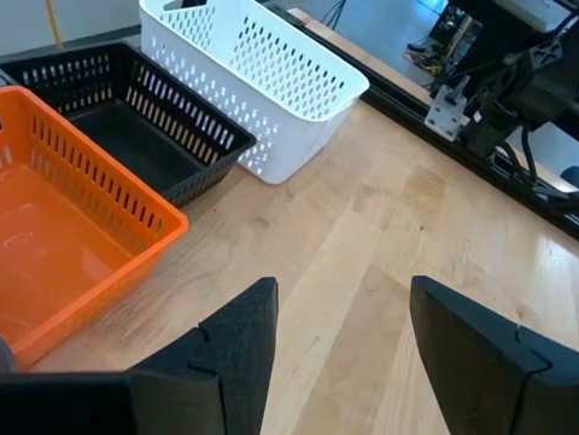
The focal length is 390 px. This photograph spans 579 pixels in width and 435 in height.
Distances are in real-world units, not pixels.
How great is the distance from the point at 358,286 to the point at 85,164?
0.742 ft

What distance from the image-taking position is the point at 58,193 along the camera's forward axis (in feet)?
0.924

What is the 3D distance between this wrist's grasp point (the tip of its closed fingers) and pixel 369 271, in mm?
249

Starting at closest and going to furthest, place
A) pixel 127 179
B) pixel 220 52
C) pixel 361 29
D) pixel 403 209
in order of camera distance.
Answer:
pixel 127 179 < pixel 403 209 < pixel 220 52 < pixel 361 29

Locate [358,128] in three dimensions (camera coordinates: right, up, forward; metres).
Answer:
(0.091, 0.116, 0.511)

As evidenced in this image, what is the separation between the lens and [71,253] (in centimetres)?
25.9

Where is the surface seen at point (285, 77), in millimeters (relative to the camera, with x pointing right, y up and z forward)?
(-5, 160, 450)

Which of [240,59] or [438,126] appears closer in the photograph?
[240,59]

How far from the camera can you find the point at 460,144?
1.802 ft

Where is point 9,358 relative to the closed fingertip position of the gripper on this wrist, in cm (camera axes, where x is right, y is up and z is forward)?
(-11.3, -2.9, 3.1)

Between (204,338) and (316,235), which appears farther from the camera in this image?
(316,235)

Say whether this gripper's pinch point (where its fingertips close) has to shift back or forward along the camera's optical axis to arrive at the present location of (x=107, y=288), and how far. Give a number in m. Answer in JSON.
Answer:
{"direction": "forward", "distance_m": 0.087}

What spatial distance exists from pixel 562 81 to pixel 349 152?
270mm

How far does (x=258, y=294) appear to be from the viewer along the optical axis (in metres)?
0.092

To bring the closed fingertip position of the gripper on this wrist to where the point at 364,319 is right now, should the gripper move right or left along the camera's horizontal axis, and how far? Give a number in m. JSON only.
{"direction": "right", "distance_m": 0.046}

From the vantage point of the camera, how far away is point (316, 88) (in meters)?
0.439

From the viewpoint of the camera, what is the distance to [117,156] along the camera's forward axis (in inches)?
13.02

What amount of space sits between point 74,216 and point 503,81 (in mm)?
509

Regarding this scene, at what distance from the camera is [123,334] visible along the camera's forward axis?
0.786 ft

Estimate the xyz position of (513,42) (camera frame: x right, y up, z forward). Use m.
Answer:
(0.472, 0.368, 0.800)

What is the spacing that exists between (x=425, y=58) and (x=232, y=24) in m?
3.280

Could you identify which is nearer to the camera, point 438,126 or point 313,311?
point 313,311

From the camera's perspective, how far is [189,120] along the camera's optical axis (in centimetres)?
34.1

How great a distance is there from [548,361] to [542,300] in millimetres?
433

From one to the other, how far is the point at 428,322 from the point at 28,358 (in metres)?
0.186

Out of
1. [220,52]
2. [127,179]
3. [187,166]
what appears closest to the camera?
[127,179]

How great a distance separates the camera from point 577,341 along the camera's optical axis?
0.390 meters
